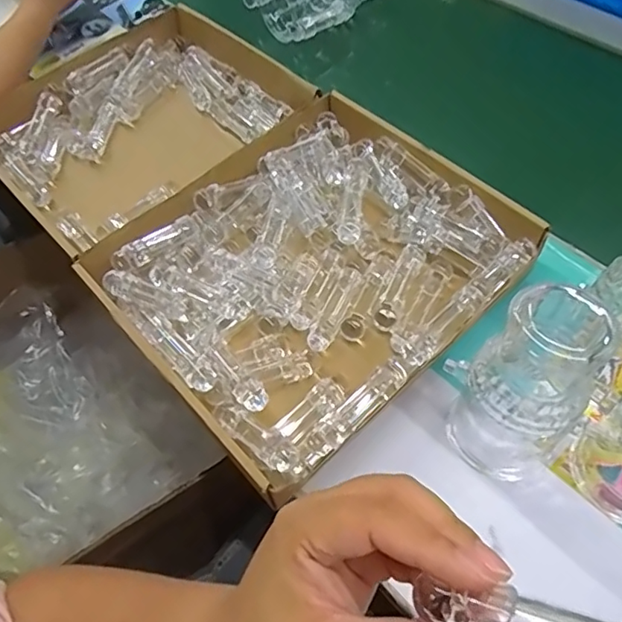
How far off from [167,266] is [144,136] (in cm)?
25.4

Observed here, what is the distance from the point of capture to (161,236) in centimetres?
51.0

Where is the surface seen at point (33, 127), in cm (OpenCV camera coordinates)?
(-31.6, -20.9, 62.7)

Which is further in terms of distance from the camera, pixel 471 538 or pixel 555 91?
pixel 555 91

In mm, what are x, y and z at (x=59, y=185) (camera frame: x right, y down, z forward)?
(-277, -139, 609)

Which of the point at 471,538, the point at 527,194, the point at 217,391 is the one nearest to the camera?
the point at 471,538

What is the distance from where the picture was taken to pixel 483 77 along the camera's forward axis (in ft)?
2.838

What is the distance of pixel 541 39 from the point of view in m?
0.831

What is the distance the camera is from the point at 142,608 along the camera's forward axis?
0.886ft

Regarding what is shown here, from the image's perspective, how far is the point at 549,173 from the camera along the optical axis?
0.915 m

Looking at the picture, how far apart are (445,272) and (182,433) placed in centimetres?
38.4

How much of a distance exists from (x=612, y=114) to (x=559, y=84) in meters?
0.097

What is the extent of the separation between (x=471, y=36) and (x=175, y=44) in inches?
17.47

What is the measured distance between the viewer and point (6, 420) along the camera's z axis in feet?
2.349

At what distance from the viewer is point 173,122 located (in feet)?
2.210

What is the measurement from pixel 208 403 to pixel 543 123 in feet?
2.411

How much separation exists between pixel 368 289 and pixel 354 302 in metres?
0.021

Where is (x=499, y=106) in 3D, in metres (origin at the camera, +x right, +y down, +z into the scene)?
(0.303, -0.329, 0.882)

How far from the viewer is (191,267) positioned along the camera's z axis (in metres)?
0.511

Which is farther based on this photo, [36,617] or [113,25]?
[113,25]

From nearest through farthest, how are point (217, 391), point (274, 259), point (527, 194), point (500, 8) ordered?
1. point (217, 391)
2. point (274, 259)
3. point (500, 8)
4. point (527, 194)

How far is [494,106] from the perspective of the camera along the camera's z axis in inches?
34.76

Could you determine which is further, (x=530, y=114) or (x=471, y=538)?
(x=530, y=114)
